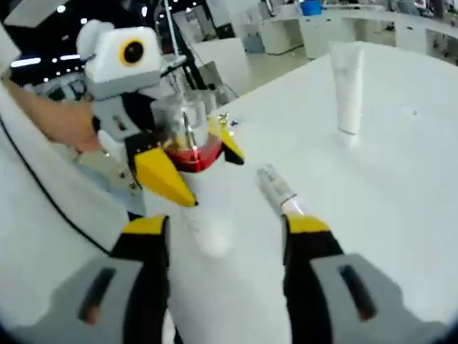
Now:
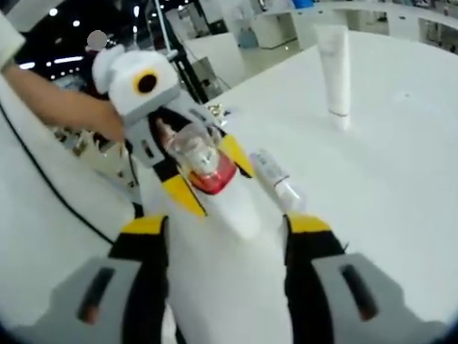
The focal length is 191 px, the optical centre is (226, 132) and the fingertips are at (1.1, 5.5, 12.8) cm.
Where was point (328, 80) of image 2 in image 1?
[340, 98]
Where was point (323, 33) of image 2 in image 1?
[337, 50]
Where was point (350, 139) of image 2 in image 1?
[357, 156]
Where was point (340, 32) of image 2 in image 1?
[356, 51]
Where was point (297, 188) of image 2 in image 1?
[304, 206]
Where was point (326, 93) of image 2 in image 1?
[337, 111]
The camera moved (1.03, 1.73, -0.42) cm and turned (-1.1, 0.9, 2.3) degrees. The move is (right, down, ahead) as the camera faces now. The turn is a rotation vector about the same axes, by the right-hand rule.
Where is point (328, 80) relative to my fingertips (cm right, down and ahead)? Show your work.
In image 1: (340, 98)
Lens distortion: too large to triangulate
Depth ≈ 27.3 cm
Right of the camera ≈ 16.9 cm
Down from the camera ≈ -8.6 cm
From the fingertips = (right, down, depth) - fingertips = (16.9, -8.6, 27.3) - (1.1, 5.5, 12.8) = (15.8, -14.1, 14.5) cm
Is that point where the fingertips would close? no
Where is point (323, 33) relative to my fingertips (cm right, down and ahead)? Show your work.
In image 1: (337, 50)
Lens distortion: too large to triangulate
Depth ≈ 23.0 cm
Right of the camera ≈ 14.5 cm
Down from the camera ≈ -14.9 cm
From the fingertips = (right, down, depth) - fingertips = (14.5, -14.9, 23.0) - (1.1, 5.5, 12.8) = (13.4, -20.4, 10.2) cm
Is that point where the fingertips would close? no
